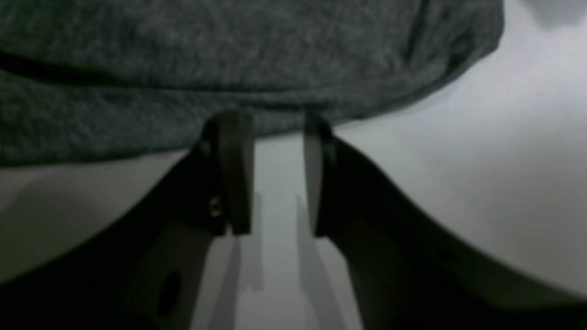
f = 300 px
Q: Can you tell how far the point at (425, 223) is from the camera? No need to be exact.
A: 6 cm
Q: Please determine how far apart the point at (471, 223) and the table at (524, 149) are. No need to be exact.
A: 5 cm
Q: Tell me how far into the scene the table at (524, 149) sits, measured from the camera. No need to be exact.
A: 18 cm
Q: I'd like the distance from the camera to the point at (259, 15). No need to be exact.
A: 14 cm
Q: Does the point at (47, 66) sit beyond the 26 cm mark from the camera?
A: no
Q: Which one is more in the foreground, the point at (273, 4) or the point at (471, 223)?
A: the point at (273, 4)
